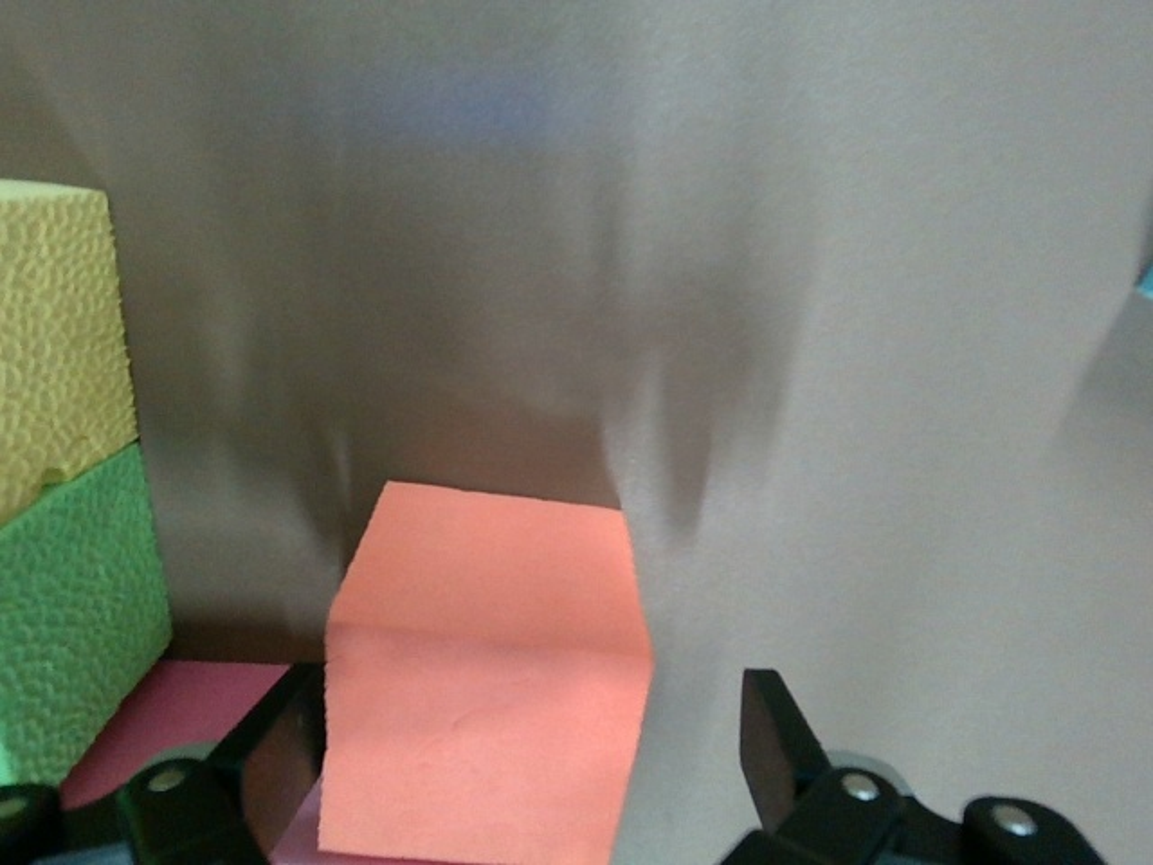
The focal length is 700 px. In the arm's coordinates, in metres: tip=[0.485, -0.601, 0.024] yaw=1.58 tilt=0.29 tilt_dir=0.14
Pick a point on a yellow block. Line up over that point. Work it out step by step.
Yellow block: pixel (54, 345)
Spot straight below the gripper: (538, 704)
Gap right in the image ≈ -0.094 m
Gap up in the image ≈ 0.086 m
Image right, in the arm's axes = (cos(yaw), sin(yaw)) = (cos(1.58), sin(1.58)) = (-0.009, 1.000)
Image up, in the arm's axes = (-sin(yaw), cos(yaw)) = (-1.000, -0.009)
Move = gap right · image right + gap up · image up = -0.094 · (-0.009, 1.000) + 0.086 · (-1.000, -0.009) = (-0.085, -0.095) m
Target = tip + move = (0.485, -0.601) + (-0.085, -0.095) = (0.400, -0.696) m
Length of the move = √((-0.085)² + (-0.095)²) = 0.127 m
Lined up already (within 0.02 m)? 0.127 ≥ 0.02, so no
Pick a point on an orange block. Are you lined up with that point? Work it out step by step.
Orange block: pixel (489, 676)
Spot straight below the gripper: (538, 704)
Gap right in the image ≈ -0.007 m
Gap up in the image ≈ 0.031 m
Image right, in the arm's axes = (cos(yaw), sin(yaw)) = (cos(1.58), sin(1.58)) = (-0.009, 1.000)
Image up, in the arm's axes = (-sin(yaw), cos(yaw)) = (-1.000, -0.009)
Move = gap right · image right + gap up · image up = -0.007 · (-0.009, 1.000) + 0.031 · (-1.000, -0.009) = (-0.031, -0.007) m
Target = tip + move = (0.485, -0.601) + (-0.031, -0.007) = (0.454, -0.608) m
Length of the move = √((-0.031)² + (-0.007)²) = 0.032 m
Lined up (within 0.02 m)? 0.032 ≥ 0.02, so no
